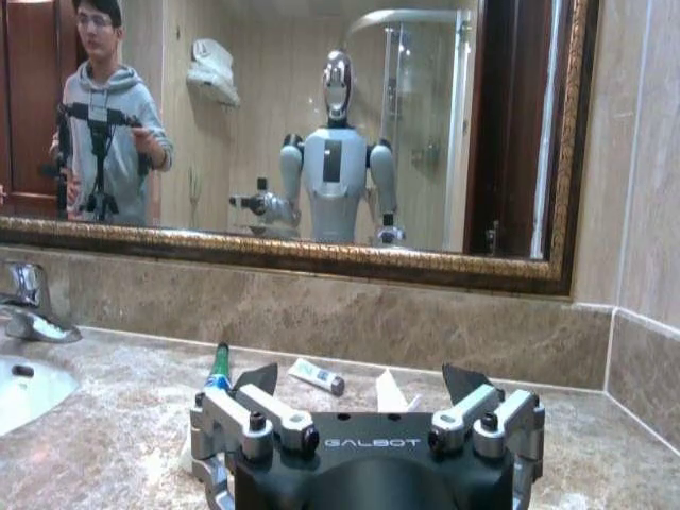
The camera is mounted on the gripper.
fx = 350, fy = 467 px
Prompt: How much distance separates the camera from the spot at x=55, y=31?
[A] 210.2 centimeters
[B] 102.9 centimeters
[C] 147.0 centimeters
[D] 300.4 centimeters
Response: A

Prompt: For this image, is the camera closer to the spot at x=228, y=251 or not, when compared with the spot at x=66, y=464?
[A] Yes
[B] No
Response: B

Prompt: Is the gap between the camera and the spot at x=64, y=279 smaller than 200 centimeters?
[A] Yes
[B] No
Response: A

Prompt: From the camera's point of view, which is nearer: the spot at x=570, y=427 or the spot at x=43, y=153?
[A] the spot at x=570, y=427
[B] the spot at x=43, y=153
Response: A

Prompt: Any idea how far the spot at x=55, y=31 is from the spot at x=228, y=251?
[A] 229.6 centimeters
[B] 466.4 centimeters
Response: A

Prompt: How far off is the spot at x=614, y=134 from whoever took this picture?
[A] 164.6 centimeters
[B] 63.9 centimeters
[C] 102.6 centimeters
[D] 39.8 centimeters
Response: B

